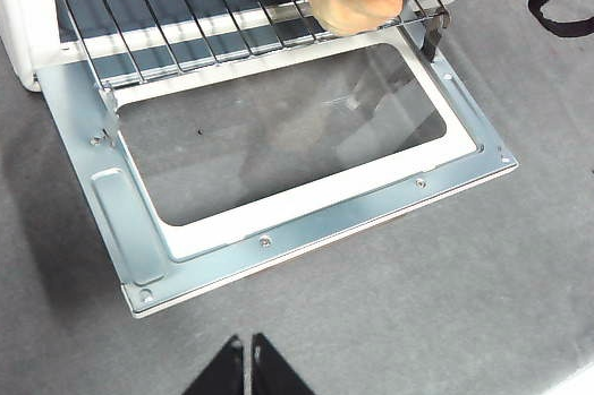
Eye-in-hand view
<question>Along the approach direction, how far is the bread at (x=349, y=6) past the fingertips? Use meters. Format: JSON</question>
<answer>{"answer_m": 0.208}</answer>
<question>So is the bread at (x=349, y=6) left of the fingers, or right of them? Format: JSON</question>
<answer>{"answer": "right"}</answer>
